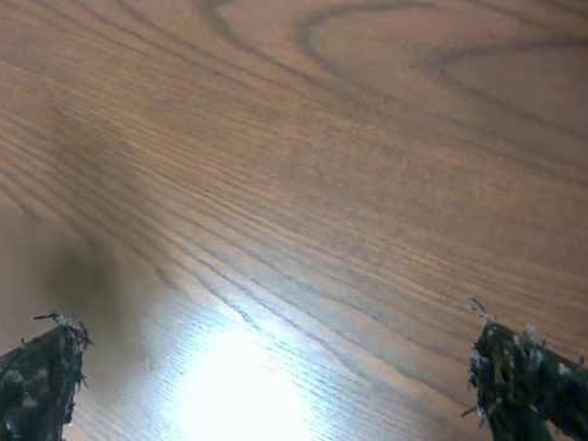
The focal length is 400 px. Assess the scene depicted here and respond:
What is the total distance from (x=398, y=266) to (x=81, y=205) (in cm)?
30.2

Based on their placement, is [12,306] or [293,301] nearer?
[293,301]

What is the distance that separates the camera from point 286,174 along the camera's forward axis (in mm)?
330

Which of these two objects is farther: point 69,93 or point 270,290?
point 69,93

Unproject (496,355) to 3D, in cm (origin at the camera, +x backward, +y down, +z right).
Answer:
(-9.0, 3.0, 4.4)

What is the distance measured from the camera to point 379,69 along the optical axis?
312 millimetres

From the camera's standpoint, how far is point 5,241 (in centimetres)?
40.3

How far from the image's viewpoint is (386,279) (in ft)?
1.021

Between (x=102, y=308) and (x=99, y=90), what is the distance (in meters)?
0.213

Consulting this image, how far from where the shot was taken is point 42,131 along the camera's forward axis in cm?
39.1

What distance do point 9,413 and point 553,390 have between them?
0.324 feet

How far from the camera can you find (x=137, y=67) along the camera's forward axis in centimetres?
36.3

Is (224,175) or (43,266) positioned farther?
(43,266)

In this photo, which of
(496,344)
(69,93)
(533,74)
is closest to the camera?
(496,344)

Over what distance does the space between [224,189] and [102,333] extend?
0.189 m

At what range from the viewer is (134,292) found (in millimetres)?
364

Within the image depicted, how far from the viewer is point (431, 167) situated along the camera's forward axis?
0.995ft

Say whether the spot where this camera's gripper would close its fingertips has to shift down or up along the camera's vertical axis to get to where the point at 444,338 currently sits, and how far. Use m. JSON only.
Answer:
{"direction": "down", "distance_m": 0.053}

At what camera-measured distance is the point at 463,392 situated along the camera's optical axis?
0.298 meters

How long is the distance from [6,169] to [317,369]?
37.8 cm

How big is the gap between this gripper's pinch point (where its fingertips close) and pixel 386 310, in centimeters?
23.2

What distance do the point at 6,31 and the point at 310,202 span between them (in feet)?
1.252

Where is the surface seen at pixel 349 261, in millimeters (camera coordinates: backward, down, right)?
(-318, 32, 43)

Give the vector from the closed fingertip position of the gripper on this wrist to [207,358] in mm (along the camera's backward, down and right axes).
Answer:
(-252, 87, -70)

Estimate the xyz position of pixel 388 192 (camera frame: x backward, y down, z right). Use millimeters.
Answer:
(-311, -21, 72)

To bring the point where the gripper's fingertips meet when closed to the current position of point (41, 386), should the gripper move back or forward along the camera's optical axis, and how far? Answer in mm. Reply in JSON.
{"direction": "back", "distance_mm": 17}

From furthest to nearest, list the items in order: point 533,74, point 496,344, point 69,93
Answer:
point 69,93
point 533,74
point 496,344
